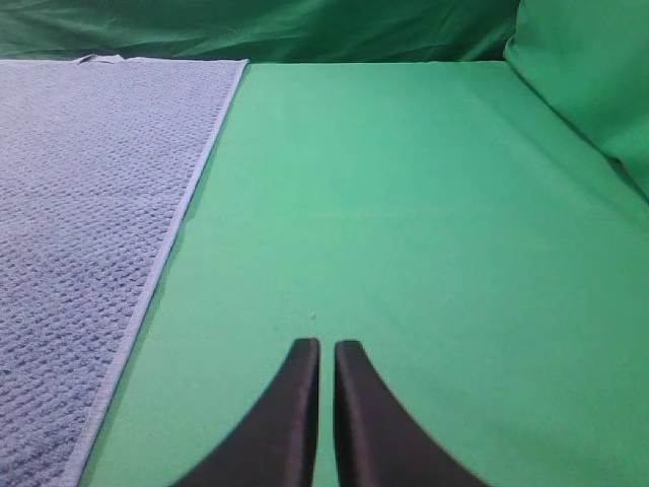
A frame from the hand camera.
distance from the surface at (x=434, y=93) to the surface at (x=3, y=190) (cm)? A rough figure will do. -> 44 centimetres
State how much farther from the camera the surface at (x=3, y=190) is than the surface at (x=473, y=263). Give it in cm. A rough figure will do. -> 9 centimetres
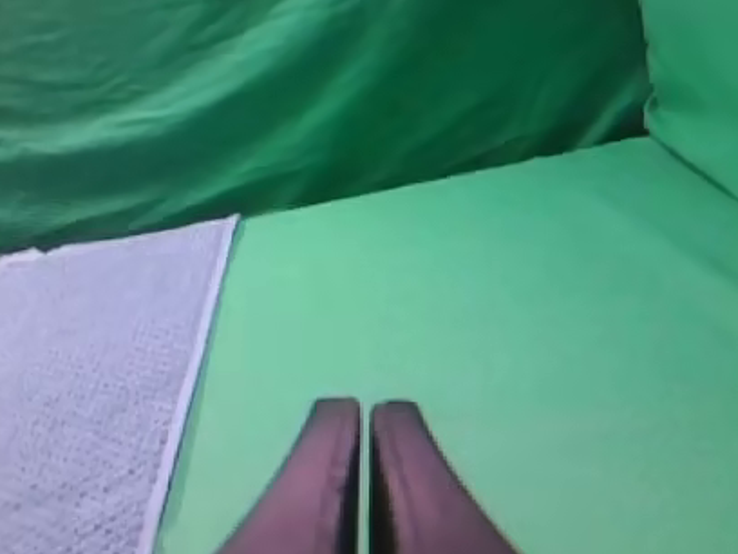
distance from the surface at (x=637, y=487) to the surface at (x=677, y=176) (cm)? A rough figure will do. -> 31 centimetres
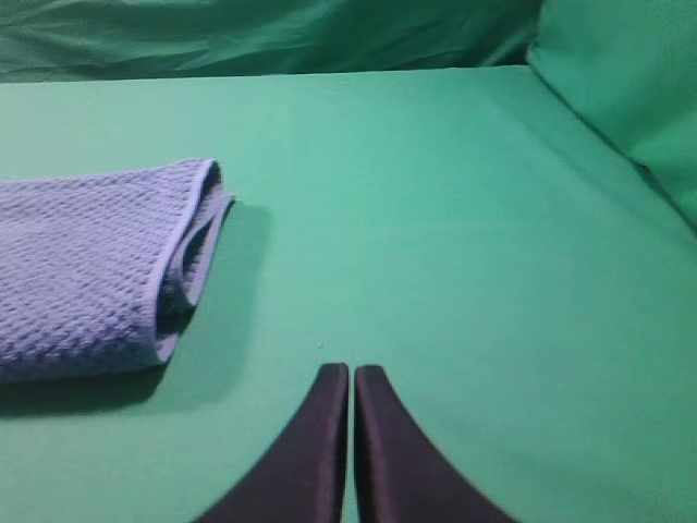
distance from the surface at (x=303, y=144) to the surface at (x=148, y=198) (cm)? A rough figure will do. -> 17 centimetres
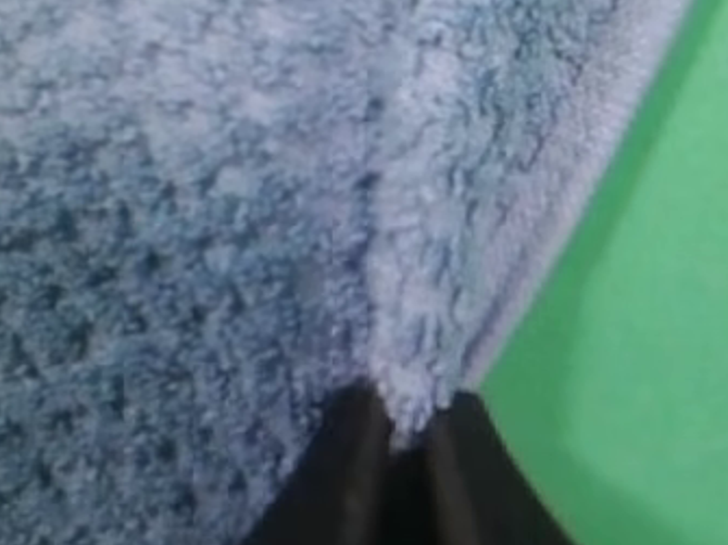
distance from the surface at (x=555, y=51) to the surface at (x=379, y=222) (cm)? A rough figure will do. -> 3 centimetres
